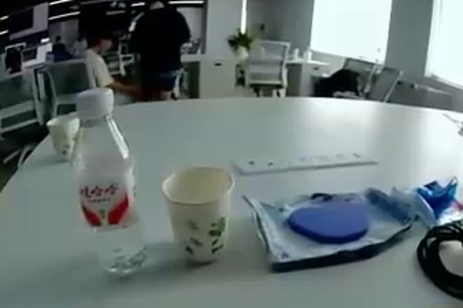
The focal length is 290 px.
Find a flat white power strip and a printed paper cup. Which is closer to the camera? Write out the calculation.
Flat white power strip: pixel (306, 163), depth ≈ 52.6 cm
Printed paper cup: pixel (199, 211), depth ≈ 25.2 cm
Comparison: 25.2 < 52.6
Closer: printed paper cup
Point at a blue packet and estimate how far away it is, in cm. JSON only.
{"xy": [434, 197], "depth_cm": 38.9}
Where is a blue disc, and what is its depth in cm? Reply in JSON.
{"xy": [326, 222], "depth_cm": 34.5}
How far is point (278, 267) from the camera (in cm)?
29.4
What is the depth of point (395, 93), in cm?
232.4
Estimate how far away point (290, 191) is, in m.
0.433
